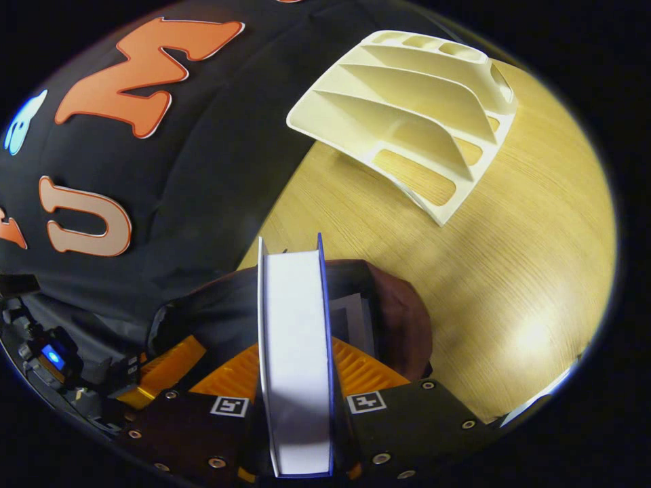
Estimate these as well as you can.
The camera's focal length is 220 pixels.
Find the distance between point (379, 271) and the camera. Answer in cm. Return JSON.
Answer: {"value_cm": 27.6}
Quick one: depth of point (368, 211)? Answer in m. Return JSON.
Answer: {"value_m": 0.361}
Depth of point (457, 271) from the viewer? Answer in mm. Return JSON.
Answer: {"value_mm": 231}
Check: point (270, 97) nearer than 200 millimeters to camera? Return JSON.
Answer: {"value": false}
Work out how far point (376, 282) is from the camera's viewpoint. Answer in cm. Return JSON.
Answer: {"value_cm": 27.2}
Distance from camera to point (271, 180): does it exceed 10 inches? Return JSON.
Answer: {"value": true}
